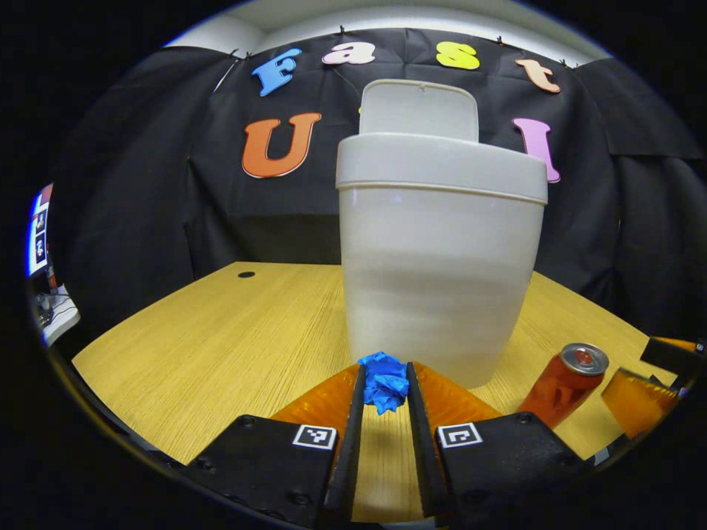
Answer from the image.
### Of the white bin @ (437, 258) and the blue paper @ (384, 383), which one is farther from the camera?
The white bin, I'd say.

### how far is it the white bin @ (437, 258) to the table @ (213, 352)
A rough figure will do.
About 0.32 m, straight-line.

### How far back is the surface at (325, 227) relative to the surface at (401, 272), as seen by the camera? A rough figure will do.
Depth difference is 0.56 m.

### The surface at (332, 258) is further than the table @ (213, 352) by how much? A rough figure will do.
The surface at (332, 258) sits 0.49 m further back.

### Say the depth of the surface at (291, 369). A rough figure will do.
0.26 m, roughly.

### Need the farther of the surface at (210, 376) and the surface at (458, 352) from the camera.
The surface at (210, 376) is the farther one.

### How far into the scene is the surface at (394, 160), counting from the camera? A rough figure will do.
Roughly 0.14 m.

